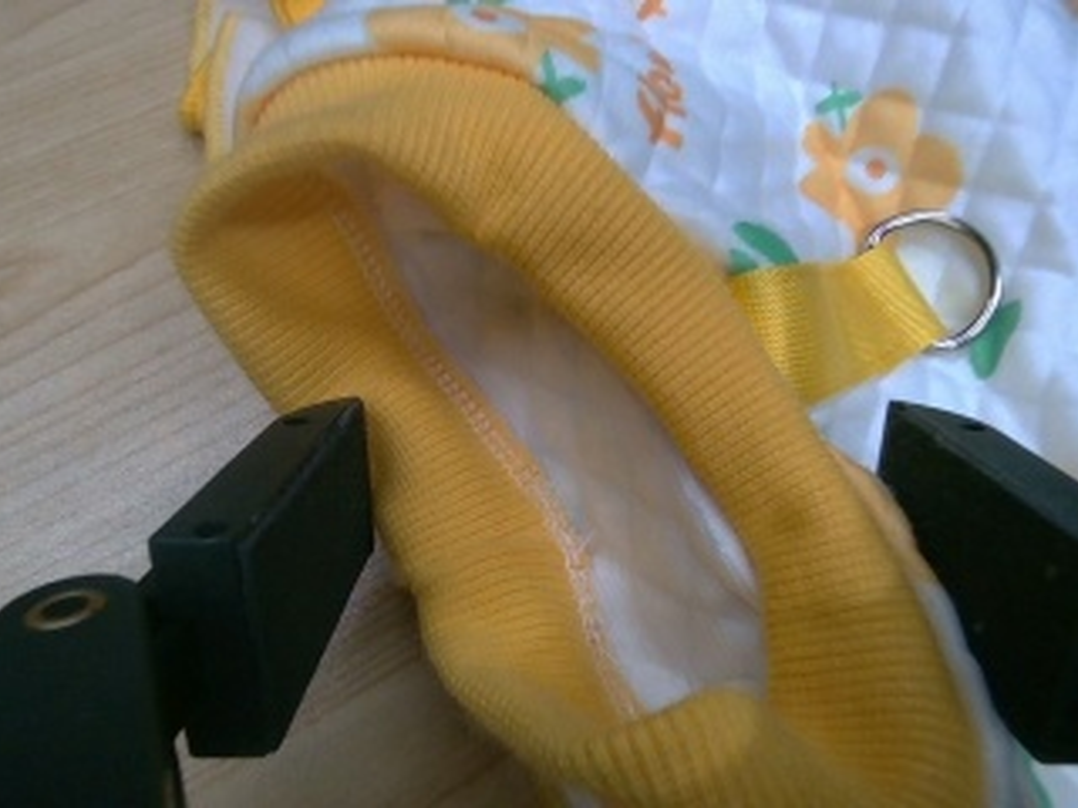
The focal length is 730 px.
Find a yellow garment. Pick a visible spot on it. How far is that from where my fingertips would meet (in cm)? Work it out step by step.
Where the fingertips would meet: pixel (615, 453), depth ~ 11.4 cm
Yellow garment: pixel (853, 735), depth ~ 7.3 cm
Ahead = object depth - fingertip depth = 7.3 - 11.4 = -4.1 cm
Right of the fingertips ~ 2.1 cm
Down from the fingertips ~ 2.6 cm
Distance = sqrt(ahead**2 + right**2 + down**2) = sqrt((-4.1)**2 + 2.1**2 + 2.6**2) = 5.3 cm
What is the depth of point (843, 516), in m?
0.073
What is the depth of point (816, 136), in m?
0.132
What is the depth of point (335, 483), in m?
0.079
